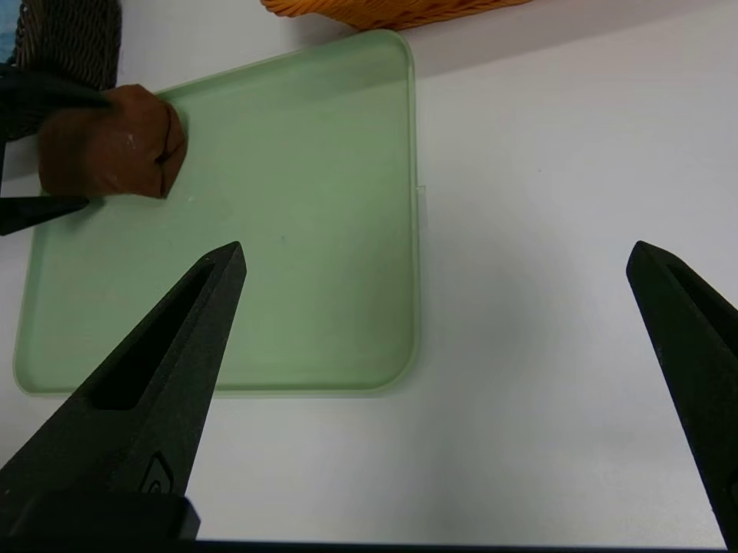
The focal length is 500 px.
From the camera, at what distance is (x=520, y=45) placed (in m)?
0.340

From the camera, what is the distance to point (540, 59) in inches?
13.04

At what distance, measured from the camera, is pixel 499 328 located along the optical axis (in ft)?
0.989

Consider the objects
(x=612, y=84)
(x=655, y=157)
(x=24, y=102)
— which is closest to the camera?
(x=655, y=157)

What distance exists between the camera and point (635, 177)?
0.289 metres

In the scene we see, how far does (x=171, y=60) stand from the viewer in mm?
482

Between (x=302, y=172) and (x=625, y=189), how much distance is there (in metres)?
0.227

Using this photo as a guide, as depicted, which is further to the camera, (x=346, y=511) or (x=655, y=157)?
(x=346, y=511)

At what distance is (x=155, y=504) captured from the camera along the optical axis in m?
0.057

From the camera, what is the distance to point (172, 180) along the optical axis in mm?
436

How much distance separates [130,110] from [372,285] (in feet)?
0.797

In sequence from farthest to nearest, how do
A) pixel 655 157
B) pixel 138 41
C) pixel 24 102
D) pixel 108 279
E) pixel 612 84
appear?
pixel 138 41 → pixel 108 279 → pixel 24 102 → pixel 612 84 → pixel 655 157

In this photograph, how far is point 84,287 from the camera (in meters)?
0.454

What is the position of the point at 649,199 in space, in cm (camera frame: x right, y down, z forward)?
(16.4, -4.5, 28.4)

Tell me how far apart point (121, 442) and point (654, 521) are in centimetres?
27.5

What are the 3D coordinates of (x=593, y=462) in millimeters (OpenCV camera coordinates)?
(123, 102, 265)

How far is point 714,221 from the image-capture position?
0.267 meters

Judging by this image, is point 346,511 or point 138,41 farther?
point 138,41

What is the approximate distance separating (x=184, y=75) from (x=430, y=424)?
0.383 m

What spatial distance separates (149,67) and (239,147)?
0.160m

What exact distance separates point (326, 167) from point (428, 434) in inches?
8.09

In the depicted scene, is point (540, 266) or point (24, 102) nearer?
point (540, 266)

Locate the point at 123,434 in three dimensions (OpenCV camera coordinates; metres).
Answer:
(-0.033, 0.022, 0.069)
